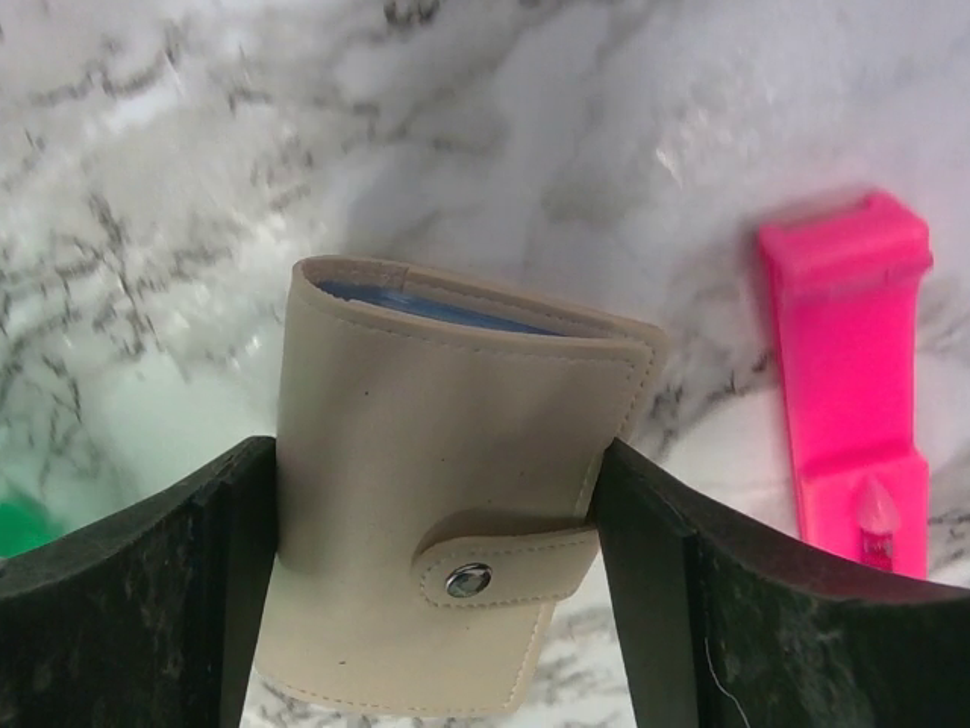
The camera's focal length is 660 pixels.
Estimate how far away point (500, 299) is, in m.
0.13
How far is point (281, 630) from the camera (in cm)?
14.4
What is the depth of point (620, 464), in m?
0.12
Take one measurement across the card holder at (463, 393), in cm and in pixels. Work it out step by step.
Real size ≈ 6.6 cm
Edges: (278, 467), (593, 530)
Apparent size = sqrt((593 - 278)^2 + (530 - 467)^2) = 321 px
